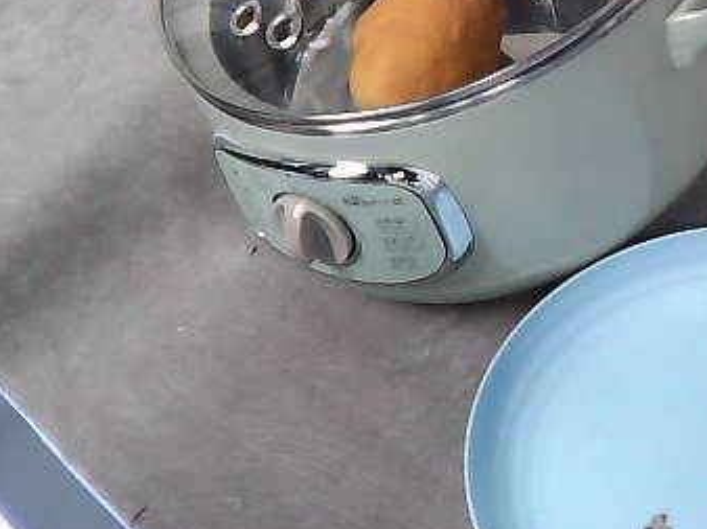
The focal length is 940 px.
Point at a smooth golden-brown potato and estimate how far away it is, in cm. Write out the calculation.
Location: (427, 38)
Edge pixels: (354, 50), (502, 5)
Apparent span = √((502 - 354)² + (50 - 5)²) = 155 px
Actual span ≈ 6.7 cm
Depth = focal length × actual span / apparent span = 940 × 6.7 / 155 = 40.6 cm
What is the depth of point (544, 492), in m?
0.386
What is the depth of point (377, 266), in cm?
40.1
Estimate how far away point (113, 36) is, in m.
0.683
